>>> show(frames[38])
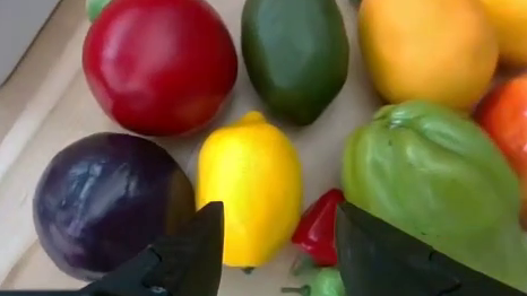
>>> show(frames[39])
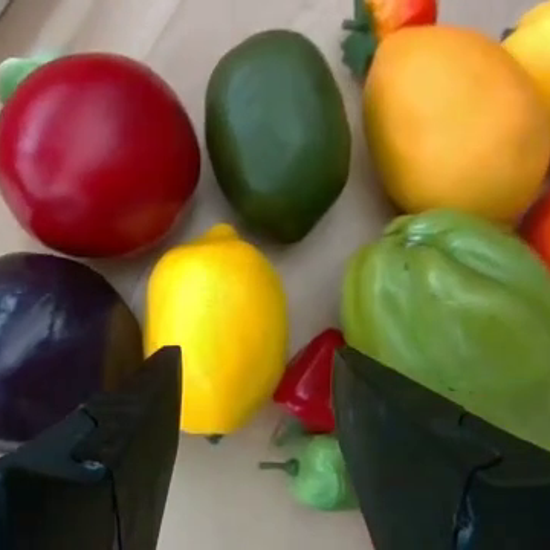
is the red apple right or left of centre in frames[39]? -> left
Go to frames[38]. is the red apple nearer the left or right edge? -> left
